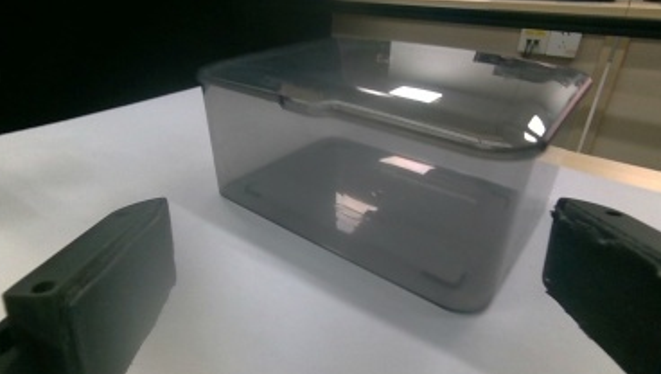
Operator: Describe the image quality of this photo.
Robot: The photo is somewhat soft and grainy, with bright light reflections.
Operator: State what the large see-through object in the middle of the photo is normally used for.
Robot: Storing or holding things
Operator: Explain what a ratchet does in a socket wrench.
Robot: It lets the handle swing back freely while turning the fastener in only one direction.
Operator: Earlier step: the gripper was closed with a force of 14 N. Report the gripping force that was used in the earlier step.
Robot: The gripper was closed with a force of 14 N.
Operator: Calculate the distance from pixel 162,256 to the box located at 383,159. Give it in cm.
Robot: 13.7
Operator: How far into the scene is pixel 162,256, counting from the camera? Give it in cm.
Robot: 8.4
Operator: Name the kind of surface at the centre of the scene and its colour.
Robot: A white tabletop
